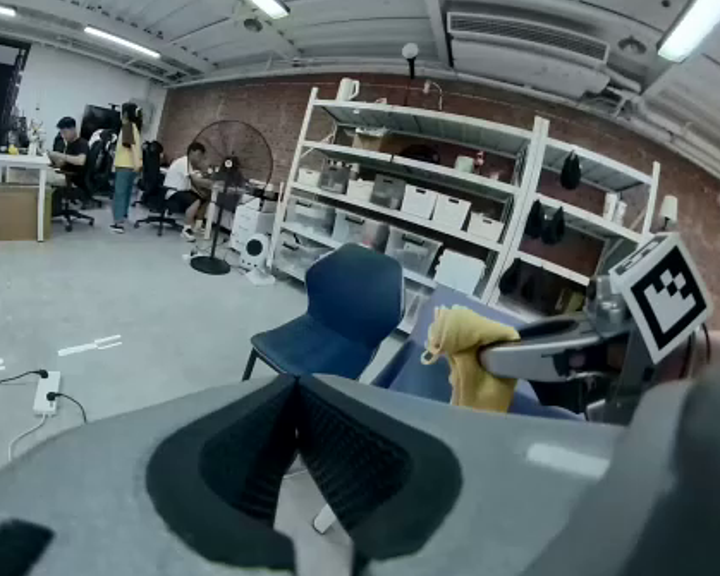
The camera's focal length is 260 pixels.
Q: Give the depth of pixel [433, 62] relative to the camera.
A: approximately 2280 millimeters
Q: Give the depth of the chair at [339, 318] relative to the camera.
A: approximately 1197 millimeters
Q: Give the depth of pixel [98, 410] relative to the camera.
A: approximately 693 millimeters
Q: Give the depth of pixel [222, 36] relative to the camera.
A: approximately 2322 millimeters
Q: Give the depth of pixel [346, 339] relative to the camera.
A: approximately 1186 millimeters
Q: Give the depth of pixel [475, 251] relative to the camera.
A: approximately 2567 millimeters
